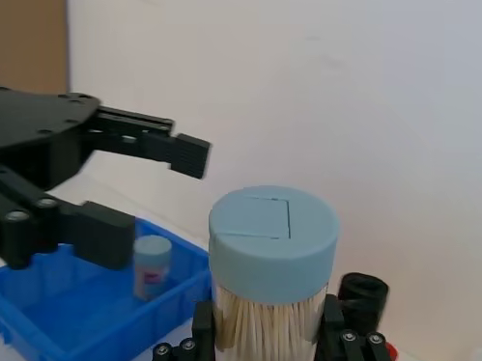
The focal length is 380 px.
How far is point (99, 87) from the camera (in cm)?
76.1
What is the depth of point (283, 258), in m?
0.113
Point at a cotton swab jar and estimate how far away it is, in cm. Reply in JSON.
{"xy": [272, 233], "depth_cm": 12.3}
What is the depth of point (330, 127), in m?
0.499
